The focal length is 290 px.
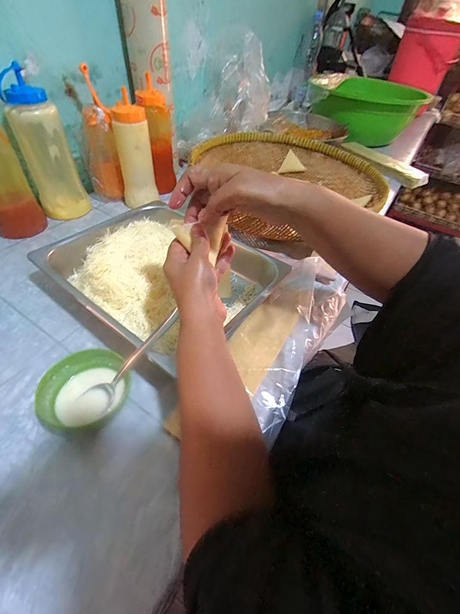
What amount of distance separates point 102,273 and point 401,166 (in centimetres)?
90.1

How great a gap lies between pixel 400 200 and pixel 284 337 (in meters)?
1.981

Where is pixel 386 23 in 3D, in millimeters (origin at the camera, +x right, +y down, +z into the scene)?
(905, -1633, 1607)

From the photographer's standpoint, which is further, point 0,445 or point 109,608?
point 0,445

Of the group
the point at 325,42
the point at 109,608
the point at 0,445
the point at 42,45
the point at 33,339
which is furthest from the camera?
the point at 325,42

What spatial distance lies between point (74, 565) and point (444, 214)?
7.861ft

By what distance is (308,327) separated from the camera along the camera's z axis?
0.448 meters

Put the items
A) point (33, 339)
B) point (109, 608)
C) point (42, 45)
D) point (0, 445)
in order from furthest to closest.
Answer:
point (42, 45) → point (33, 339) → point (0, 445) → point (109, 608)

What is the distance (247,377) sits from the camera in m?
0.368

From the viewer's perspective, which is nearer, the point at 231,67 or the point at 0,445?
the point at 0,445

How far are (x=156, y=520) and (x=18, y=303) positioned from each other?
369 mm

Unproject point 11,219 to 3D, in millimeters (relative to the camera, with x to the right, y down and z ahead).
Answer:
(-402, -163, 537)

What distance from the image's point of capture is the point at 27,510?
0.274 m

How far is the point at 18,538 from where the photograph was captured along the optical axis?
0.261 meters

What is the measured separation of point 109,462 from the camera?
30.5cm

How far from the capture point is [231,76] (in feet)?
2.761

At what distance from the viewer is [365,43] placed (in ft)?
5.357

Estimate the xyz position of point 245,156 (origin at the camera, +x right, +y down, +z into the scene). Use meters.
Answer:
(0.042, -0.406, 0.767)

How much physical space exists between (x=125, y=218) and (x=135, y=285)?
0.540ft

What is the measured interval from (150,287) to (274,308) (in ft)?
0.635

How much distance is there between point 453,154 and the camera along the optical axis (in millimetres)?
1677

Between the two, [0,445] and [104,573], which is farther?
[0,445]

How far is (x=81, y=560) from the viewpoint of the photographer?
0.252 m
